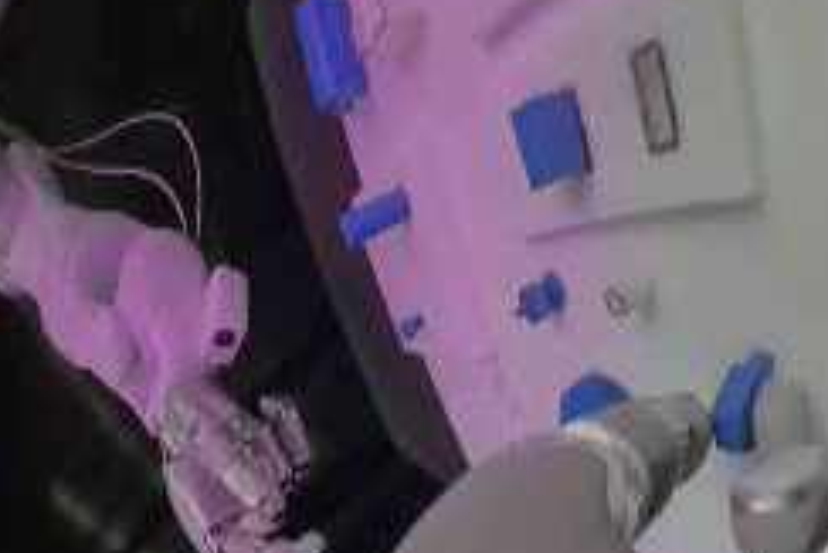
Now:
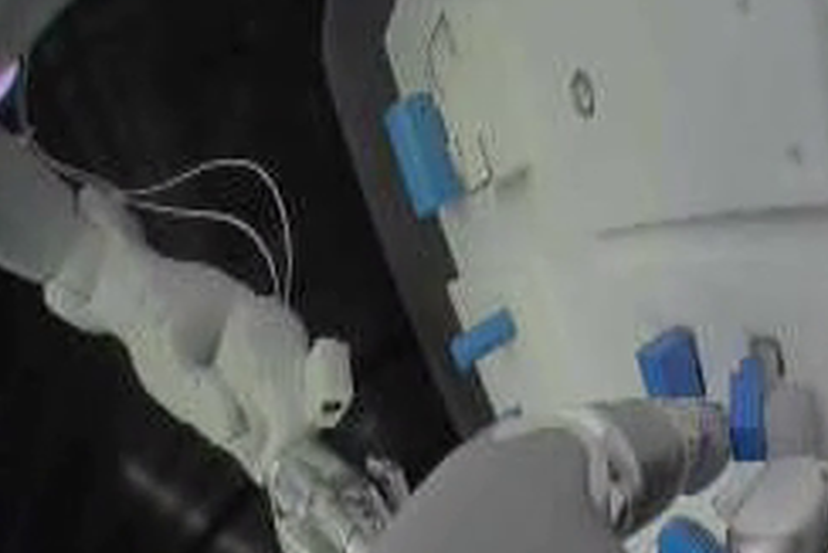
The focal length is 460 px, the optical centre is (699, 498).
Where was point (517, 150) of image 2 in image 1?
out of view
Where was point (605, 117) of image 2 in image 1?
out of view
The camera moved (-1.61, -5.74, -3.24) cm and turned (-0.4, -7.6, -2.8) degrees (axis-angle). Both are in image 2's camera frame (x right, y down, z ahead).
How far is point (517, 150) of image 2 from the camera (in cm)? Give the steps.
Same point in image 1: out of view, so can't triangulate
Depth ≈ 17.6 cm
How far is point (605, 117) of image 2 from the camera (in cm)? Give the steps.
Same point in image 1: out of view, so can't triangulate
Depth ≈ 13.0 cm
